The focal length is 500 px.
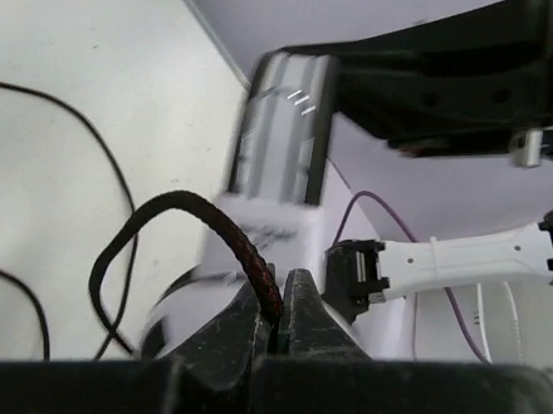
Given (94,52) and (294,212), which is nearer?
(294,212)

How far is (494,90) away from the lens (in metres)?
0.208

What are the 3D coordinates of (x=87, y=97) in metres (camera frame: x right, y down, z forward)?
(-0.189, -0.110, 0.508)

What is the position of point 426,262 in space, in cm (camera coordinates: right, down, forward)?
(17.5, 6.5, 56.4)

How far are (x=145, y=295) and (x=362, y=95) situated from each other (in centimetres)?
33.4

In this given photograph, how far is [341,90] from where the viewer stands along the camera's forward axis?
25.1 centimetres

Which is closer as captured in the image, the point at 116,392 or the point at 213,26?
the point at 116,392

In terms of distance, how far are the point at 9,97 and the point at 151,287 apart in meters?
0.215

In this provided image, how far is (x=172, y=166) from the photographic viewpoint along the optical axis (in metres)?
0.575

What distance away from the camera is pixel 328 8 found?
698 millimetres

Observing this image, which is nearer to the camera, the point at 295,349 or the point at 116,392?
the point at 116,392

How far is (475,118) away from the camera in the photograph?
0.213 m

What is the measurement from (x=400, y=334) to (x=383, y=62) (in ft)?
2.579

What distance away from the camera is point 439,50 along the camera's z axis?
0.222 metres

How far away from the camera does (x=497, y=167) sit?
2.586 feet

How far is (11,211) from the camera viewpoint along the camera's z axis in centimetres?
41.2

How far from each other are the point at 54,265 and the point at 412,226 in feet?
2.201
